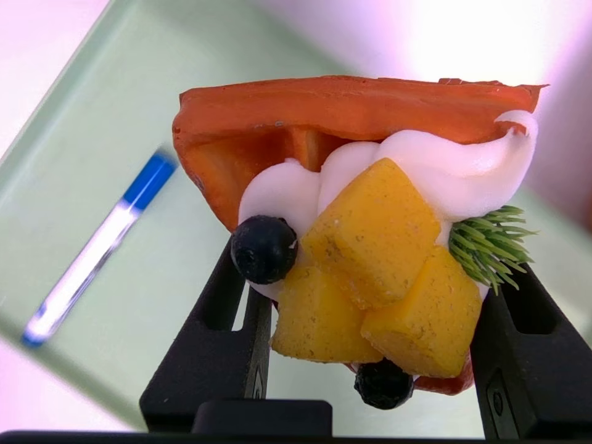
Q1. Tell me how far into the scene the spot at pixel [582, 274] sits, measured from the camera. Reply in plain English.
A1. Around 25.1 centimetres.

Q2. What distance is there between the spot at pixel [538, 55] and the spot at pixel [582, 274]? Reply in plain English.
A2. Looks like 15.0 centimetres.

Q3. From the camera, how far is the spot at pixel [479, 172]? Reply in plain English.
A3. Depth: 8.0 centimetres.

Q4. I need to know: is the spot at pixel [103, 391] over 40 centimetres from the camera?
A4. no

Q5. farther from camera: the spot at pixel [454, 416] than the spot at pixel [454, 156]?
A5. yes

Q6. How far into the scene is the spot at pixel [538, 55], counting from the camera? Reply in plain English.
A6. 25.6 centimetres.

